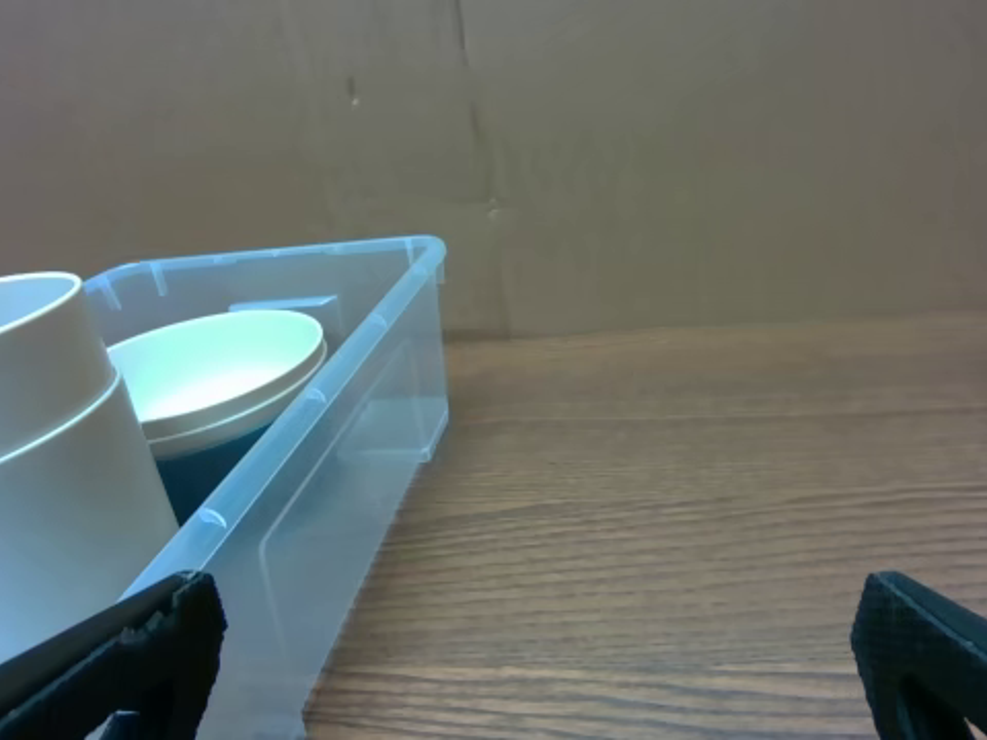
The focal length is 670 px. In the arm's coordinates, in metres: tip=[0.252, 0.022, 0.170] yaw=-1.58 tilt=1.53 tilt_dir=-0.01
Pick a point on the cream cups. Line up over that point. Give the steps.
Cream cups: pixel (1, 473)
Where the gripper would land: below the picture
Gap right in the picture ≈ -0.140 m
Gap up in the picture ≈ 0.071 m
Picture right, in the arm's axes = (cos(yaw), sin(yaw)) = (cos(-1.58), sin(-1.58)) = (-0.009, -1.000)
Picture up, in the arm's axes = (-sin(yaw), cos(yaw)) = (1.000, -0.009)
Move = gap right · picture right + gap up · picture up = -0.140 · (-0.009, -1.000) + 0.071 · (1.000, -0.009) = (0.072, 0.139) m
Goal = tip + move = (0.252, 0.022) + (0.072, 0.139) = (0.324, 0.161) m
Length of the move = √(0.072² + 0.139²) = 0.157 m
Lined up before moving (within 0.02 m)? 0.157 ≥ 0.02, so no
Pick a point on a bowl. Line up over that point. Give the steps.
Bowl: pixel (214, 371)
Where the gripper would land: below the picture
Gap right in the picture ≈ -0.236 m
Gap up in the picture ≈ 0.345 m
Picture right, in the arm's axes = (cos(yaw), sin(yaw)) = (cos(-1.58), sin(-1.58)) = (-0.009, -1.000)
Picture up, in the arm's axes = (-sin(yaw), cos(yaw)) = (1.000, -0.009)
Move = gap right · picture right + gap up · picture up = -0.236 · (-0.009, -1.000) + 0.345 · (1.000, -0.009) = (0.347, 0.233) m
Goal = tip + move = (0.252, 0.022) + (0.347, 0.233) = (0.599, 0.255) m
Length of the move = √(0.347² + 0.233²) = 0.418 m
Lined up before moving (within 0.02 m)? 0.418 ≥ 0.02, so no
